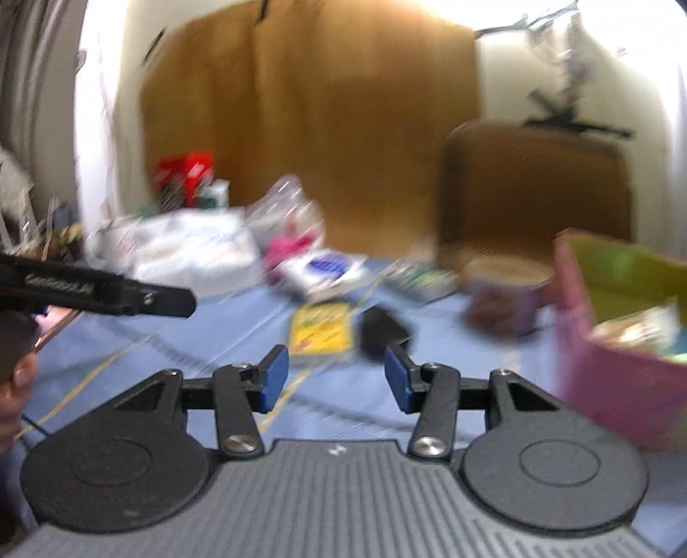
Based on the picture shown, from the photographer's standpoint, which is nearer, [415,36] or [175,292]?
[175,292]

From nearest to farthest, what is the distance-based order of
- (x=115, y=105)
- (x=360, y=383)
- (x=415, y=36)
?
(x=360, y=383) → (x=415, y=36) → (x=115, y=105)

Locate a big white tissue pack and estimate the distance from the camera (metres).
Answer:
[189,249], 0.369 metres

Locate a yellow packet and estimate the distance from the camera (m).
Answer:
(319, 328), 0.287 m

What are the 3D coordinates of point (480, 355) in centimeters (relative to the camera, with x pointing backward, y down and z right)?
(-25.2, 6.8, 12.7)

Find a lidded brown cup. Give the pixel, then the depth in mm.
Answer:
[503, 296], 272 mm

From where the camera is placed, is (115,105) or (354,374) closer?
(354,374)

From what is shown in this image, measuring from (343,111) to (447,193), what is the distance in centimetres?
23.8

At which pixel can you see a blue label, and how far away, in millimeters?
(322, 268), 377 millimeters

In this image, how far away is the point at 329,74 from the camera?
0.513 m

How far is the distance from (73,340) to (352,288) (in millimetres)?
332

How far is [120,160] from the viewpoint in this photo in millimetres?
745

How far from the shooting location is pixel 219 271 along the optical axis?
37.1cm

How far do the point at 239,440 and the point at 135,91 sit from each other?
967 millimetres

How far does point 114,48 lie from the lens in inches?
23.81

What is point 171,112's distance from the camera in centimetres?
62.6

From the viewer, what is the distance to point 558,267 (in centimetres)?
31.1

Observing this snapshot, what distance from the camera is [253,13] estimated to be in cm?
50.0

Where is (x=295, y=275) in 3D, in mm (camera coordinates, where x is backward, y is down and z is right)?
(-369, -1, -44)

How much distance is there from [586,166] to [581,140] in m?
0.049

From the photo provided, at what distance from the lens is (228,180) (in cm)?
65.8
